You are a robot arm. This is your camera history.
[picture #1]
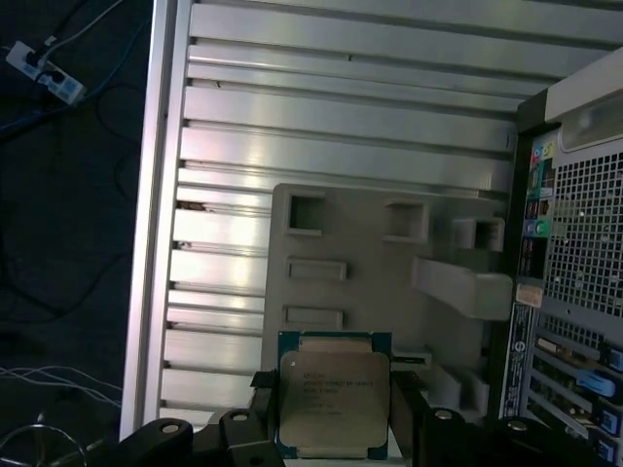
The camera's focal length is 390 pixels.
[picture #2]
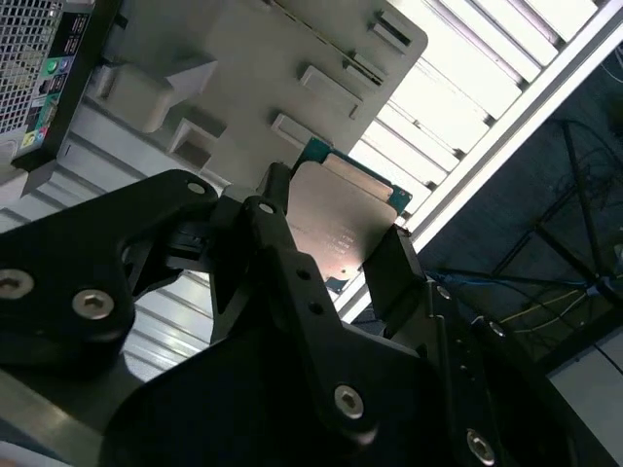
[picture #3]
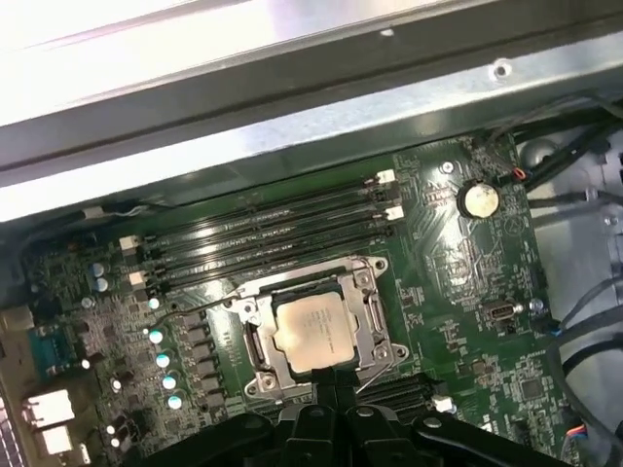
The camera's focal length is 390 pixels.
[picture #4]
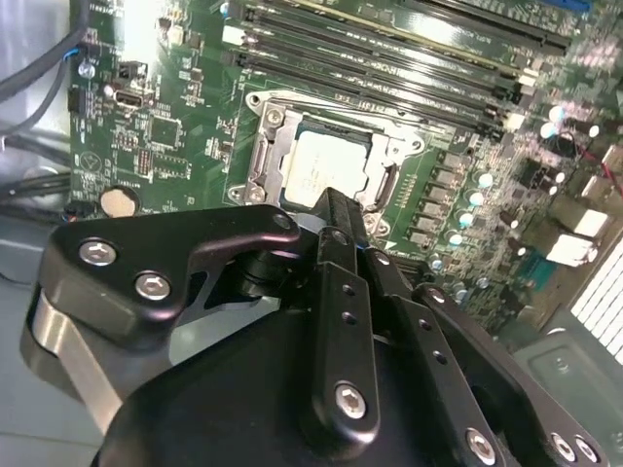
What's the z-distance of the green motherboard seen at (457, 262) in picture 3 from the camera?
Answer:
23.6 cm
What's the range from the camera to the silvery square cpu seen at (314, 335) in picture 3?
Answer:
22.9 cm
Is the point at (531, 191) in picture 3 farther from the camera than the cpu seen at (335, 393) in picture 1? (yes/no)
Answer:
yes
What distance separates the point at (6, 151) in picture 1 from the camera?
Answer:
115.3 cm
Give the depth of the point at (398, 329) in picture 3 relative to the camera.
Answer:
23.9 cm
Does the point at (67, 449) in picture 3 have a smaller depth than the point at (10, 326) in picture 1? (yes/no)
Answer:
yes
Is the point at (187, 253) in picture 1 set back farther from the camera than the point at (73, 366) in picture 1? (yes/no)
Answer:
no
